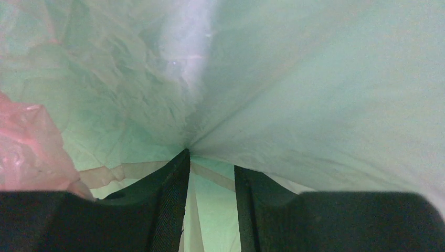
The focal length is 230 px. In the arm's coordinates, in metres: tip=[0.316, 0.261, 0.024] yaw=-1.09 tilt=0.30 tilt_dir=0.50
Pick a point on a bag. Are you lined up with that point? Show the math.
Bag: at (289, 79)
Spot straight below the gripper: (211, 154)
Offset right in the picture ~ 0.041 m
Offset up in the picture ~ 0.055 m
Picture right, in the arm's axes = (cos(yaw), sin(yaw)) = (cos(-1.09), sin(-1.09)) = (0.462, -0.887)
Picture up, in the arm's axes = (-sin(yaw), cos(yaw)) = (0.887, 0.462)
Move = offset right * picture right + offset up * picture up = 0.041 * (0.462, -0.887) + 0.055 * (0.887, 0.462) = (0.068, -0.011) m
Target = tip + move = (0.316, 0.261) + (0.068, -0.011) = (0.384, 0.250) m
Length of the move = sqrt(0.068**2 + (-0.011)**2) = 0.069 m
Lined up (within 0.02 m)? 0.069 >= 0.02, so no
